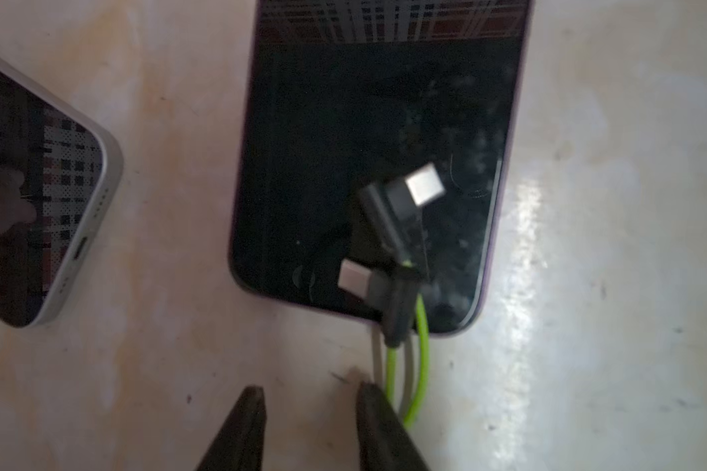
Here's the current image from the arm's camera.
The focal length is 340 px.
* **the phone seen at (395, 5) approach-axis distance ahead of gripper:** 4.3 centimetres
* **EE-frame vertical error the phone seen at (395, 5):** up: 9.4 centimetres
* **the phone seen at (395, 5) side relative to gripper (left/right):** right
